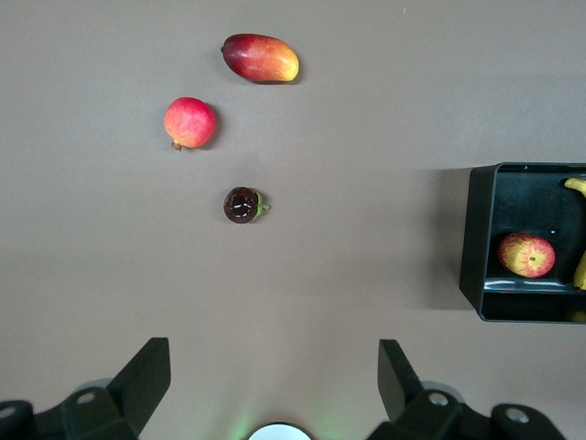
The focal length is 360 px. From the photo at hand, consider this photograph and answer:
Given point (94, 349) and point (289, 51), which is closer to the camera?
point (289, 51)

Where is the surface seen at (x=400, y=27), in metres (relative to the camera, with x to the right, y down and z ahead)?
(0.169, -0.315, 0.567)

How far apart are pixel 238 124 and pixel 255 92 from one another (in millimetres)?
60

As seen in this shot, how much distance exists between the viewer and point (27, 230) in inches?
26.03

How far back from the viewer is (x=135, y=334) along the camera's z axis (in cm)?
68.8

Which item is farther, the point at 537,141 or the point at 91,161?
the point at 91,161

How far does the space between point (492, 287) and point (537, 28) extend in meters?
0.431

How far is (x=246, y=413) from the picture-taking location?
706 mm

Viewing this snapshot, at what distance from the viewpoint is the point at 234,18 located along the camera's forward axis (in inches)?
22.75

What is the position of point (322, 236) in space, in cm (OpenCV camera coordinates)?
(4.8, 2.3, 63.4)

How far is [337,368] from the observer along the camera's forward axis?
0.678 meters

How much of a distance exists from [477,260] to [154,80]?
2.000 feet

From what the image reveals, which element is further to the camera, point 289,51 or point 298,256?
point 298,256

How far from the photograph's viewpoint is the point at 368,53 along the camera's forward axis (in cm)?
57.6

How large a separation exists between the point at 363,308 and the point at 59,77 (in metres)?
0.675

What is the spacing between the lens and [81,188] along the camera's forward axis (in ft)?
2.106

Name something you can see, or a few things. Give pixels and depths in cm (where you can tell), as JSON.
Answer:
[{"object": "apple", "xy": [526, 255], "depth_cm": 55.9}, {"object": "box", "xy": [472, 238], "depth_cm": 58.1}, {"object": "banana", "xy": [579, 266]}]

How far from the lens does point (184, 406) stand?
0.711 meters
